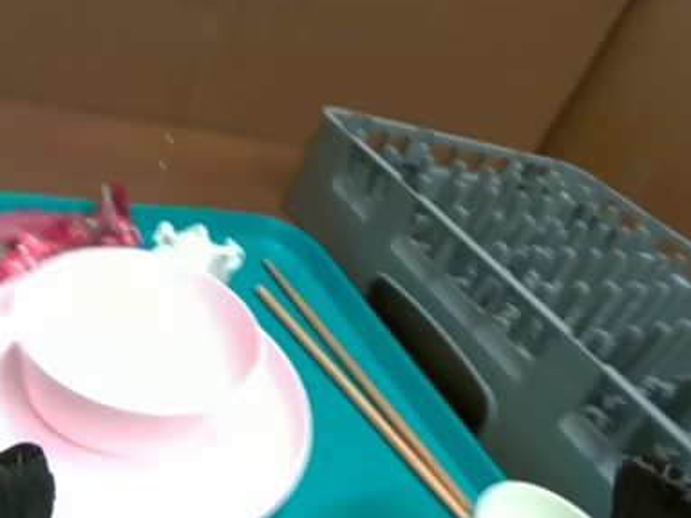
[request] The bowl at (138,332) — depth in centimeters?
[reply] 32.9 cm, roughly.
[request] How wide is the bowl at (138,332) where the fingers would close on it in centimeters?
[reply] Approximately 11.8 cm.
[request] Where along the depth axis is the crinkled red snack wrapper, counting from the camera in centimeters?
[reply] I'd say 34.0 cm.
[request] How far is the bowl at (138,332) located from the crinkled red snack wrapper at (20,238) in centimeters?
[reply] Looks like 9.1 cm.
